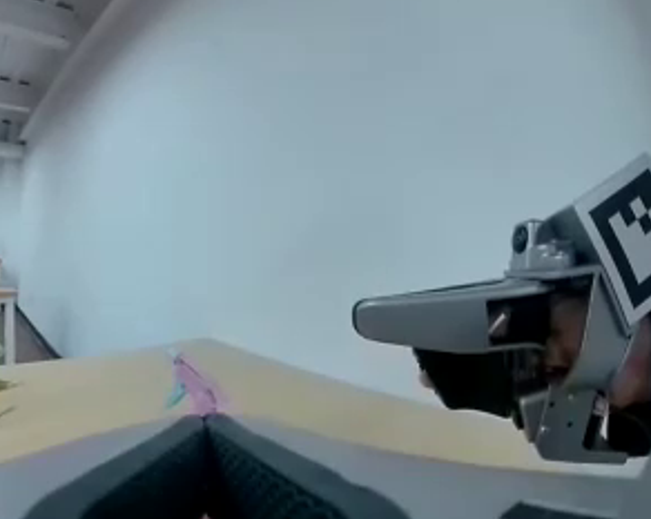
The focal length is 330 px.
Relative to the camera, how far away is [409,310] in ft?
0.615

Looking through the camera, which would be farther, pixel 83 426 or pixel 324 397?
pixel 324 397

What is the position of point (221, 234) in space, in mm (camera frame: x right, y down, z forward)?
(-339, -82, 1083)

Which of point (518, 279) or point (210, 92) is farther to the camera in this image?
point (210, 92)

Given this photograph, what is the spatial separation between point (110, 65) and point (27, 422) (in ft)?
7.058

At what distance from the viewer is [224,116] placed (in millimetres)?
1090

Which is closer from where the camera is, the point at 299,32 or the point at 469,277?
the point at 469,277

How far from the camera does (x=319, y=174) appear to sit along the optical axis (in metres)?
0.893

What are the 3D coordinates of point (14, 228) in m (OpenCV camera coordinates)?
(-3.861, -0.391, 3.031)

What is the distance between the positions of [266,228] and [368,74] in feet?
1.651

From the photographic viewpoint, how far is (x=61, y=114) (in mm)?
2156

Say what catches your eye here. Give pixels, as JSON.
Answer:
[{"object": "bottle", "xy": [197, 386]}]

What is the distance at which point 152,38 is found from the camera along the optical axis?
1.369m

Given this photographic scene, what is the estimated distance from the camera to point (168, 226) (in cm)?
124.4

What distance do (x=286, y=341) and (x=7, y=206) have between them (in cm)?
467.1

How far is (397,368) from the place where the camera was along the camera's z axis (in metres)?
0.776

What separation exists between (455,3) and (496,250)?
559 mm

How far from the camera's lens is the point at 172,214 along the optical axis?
1230 mm
